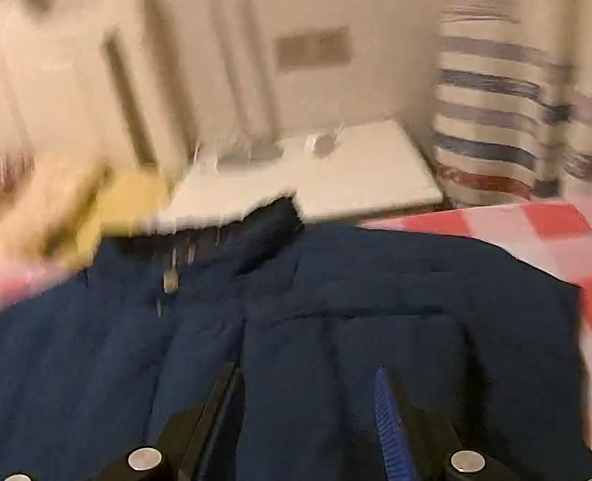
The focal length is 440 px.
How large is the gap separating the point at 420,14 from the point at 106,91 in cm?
69.9

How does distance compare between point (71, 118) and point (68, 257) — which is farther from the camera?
point (71, 118)

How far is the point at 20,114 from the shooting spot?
921 mm

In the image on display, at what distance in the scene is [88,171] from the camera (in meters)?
0.93

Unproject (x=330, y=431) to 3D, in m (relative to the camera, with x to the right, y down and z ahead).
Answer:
(0.015, 0.084, 0.182)

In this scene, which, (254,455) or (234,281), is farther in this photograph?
(234,281)

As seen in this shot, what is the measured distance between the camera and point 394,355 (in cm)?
20.6

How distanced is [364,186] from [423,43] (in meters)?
0.39

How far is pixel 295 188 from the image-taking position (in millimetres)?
767

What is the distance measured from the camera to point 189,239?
14.58 inches

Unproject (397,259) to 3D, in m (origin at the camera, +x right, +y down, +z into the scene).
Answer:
(0.067, 0.012, 0.287)

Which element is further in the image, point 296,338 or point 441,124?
point 441,124

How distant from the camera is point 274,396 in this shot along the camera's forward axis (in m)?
0.21

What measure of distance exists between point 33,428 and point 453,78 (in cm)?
72.2

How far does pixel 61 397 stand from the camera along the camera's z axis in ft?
0.80

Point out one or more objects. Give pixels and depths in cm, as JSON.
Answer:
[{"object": "jacket", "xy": [88, 362], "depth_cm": 26.7}]

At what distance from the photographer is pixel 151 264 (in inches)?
13.51

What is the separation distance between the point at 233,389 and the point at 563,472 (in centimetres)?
14.0
